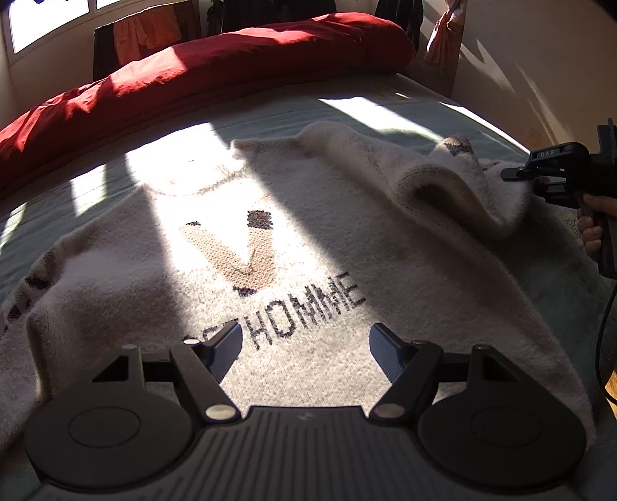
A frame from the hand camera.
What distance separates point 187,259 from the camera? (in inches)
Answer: 10.1
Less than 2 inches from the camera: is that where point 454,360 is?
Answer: Nope.
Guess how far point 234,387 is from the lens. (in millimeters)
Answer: 187
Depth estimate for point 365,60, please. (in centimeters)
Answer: 68.6
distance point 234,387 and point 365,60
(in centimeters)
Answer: 87.3
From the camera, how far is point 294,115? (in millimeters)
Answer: 503
